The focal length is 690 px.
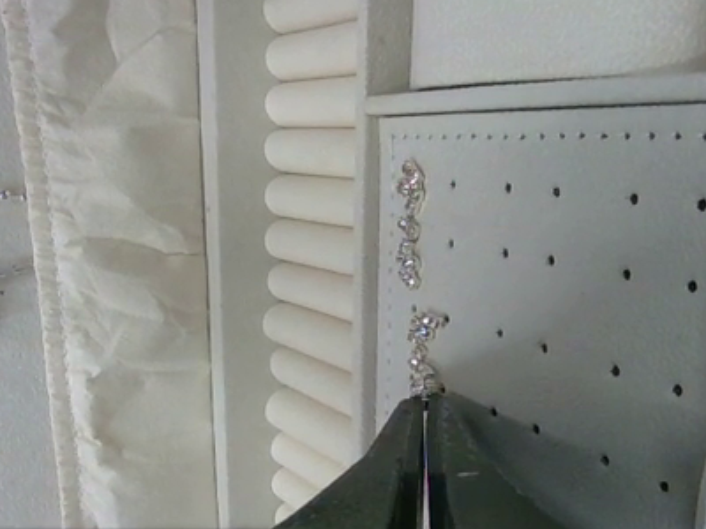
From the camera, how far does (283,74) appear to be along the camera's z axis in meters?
0.212

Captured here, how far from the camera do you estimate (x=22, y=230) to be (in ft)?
0.710

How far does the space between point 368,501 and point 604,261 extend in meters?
0.056

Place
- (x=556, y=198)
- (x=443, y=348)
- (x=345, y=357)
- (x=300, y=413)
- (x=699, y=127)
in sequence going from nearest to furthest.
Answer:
(x=699, y=127), (x=556, y=198), (x=443, y=348), (x=345, y=357), (x=300, y=413)

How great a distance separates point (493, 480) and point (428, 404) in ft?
0.156

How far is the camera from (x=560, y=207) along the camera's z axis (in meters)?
0.120

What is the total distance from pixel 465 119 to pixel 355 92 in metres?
0.036

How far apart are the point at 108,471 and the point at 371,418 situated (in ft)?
0.343

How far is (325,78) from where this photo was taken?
197 millimetres

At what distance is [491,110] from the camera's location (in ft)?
0.438

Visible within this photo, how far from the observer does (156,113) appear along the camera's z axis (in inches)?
8.78

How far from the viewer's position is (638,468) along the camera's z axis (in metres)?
0.107

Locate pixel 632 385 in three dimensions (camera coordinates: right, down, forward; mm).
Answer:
(46, 20, 108)

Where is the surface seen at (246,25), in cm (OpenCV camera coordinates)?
(-3.0, -6.9, 21.1)

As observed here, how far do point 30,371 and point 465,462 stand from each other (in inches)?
6.58

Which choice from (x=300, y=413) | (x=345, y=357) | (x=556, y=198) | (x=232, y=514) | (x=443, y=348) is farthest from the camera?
(x=232, y=514)

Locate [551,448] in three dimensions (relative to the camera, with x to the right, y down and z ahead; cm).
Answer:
(3.7, 3.4, 12.4)

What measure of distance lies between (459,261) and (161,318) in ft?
0.397

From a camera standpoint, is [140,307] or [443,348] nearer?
[443,348]

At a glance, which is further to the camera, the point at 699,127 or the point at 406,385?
the point at 406,385

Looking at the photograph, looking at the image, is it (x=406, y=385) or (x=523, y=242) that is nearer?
(x=523, y=242)

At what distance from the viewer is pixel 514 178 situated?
129mm

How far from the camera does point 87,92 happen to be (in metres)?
0.217
